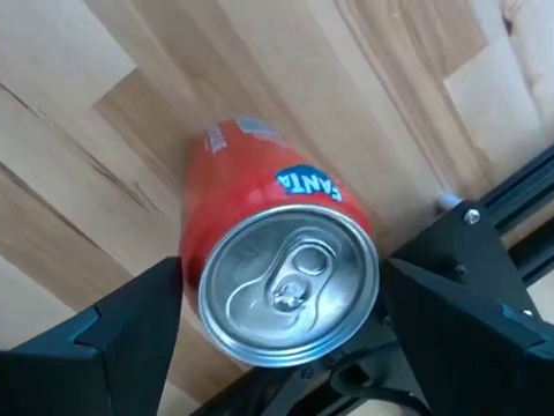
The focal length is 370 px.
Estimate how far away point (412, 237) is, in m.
0.26
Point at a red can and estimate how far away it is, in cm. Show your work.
Pixel: (278, 253)
Edge pixels: (181, 241), (371, 241)
Size in the image = 371 − 181 = 190 px
Physical size ≈ 5.4 cm
Depth = focal length × physical size / size in the image = 370 × 5.4 / 190 = 10.5 cm
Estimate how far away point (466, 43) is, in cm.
21.3
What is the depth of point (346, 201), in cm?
10.6
